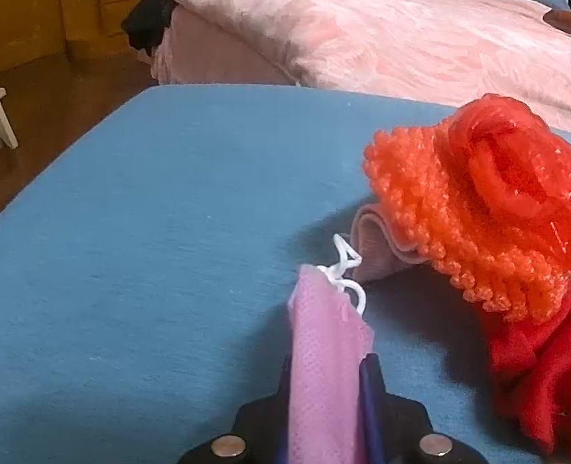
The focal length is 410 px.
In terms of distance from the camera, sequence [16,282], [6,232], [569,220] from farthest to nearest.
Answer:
[6,232], [16,282], [569,220]

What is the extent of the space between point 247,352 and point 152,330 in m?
0.044

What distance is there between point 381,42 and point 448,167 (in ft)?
1.428

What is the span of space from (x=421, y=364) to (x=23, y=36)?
354.6 centimetres

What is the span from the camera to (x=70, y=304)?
7.01 inches

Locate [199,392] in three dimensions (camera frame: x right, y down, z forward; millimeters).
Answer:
(-34, 60, 146)

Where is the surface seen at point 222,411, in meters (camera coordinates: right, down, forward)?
(-0.024, 0.065, 0.140)

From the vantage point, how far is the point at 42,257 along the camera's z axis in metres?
0.204

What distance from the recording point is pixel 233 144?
29.8cm

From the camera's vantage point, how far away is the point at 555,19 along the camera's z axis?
1239 mm

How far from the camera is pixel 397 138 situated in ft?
0.472

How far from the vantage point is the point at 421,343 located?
16.3 centimetres

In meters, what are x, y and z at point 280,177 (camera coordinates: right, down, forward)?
(-0.003, -0.035, 0.263)

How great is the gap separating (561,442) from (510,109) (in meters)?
0.133

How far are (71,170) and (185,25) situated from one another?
1091mm

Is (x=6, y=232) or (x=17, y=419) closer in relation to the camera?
(x=17, y=419)

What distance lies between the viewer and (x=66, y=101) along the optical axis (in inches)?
72.80

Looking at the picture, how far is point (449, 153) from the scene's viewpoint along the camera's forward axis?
0.477 ft

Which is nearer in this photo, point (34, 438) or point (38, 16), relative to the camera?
point (34, 438)

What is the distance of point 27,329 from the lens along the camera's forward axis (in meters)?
0.165

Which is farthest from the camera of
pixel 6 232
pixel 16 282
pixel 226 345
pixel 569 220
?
pixel 6 232

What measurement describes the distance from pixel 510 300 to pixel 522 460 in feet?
0.210

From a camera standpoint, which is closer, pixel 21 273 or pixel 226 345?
pixel 226 345
